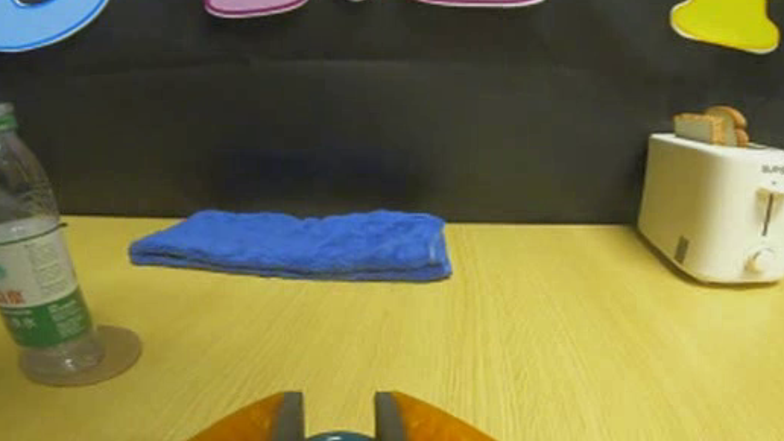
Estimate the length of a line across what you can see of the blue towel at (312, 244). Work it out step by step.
Physical size ≈ 33.8 cm
Endpoints: (134, 242), (444, 247)
Apparent size = √((444 - 134)² + (247 - 242)²) = 310 px
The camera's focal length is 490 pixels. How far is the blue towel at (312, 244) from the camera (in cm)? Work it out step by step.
Distance = focal length × physical size / apparent size = 490 × 33.8 / 310 = 53.4 cm
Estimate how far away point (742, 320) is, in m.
0.31
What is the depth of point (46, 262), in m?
0.26
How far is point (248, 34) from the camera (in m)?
0.52
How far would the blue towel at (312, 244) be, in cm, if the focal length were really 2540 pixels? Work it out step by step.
Distance = focal length × physical size / apparent size = 2540 × 33.8 / 310 = 276.9 cm
